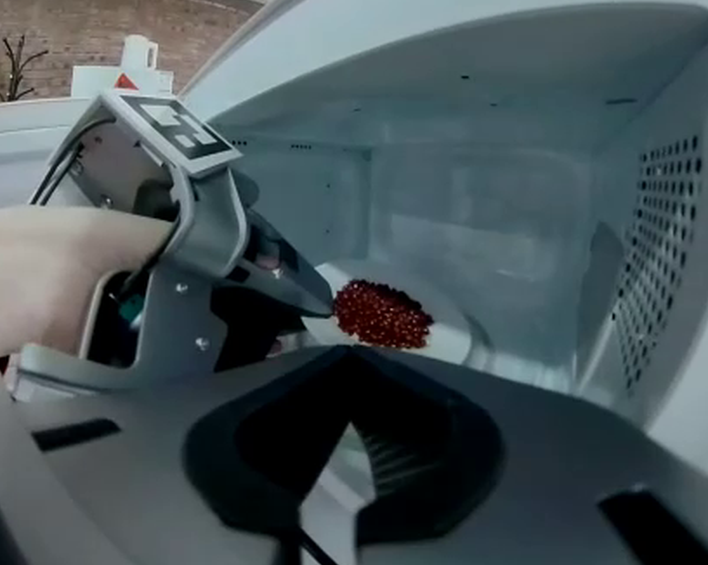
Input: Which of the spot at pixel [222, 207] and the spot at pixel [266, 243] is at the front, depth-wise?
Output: the spot at pixel [222, 207]
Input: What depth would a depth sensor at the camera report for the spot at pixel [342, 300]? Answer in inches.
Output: approx. 7.9 inches
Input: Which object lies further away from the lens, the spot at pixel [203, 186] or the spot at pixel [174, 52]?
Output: the spot at pixel [174, 52]
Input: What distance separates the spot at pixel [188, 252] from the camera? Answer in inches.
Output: approx. 3.5 inches
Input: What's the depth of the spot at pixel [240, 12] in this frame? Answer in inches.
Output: approx. 49.1 inches
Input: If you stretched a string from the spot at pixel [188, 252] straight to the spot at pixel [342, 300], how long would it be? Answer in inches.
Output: approx. 5.0 inches
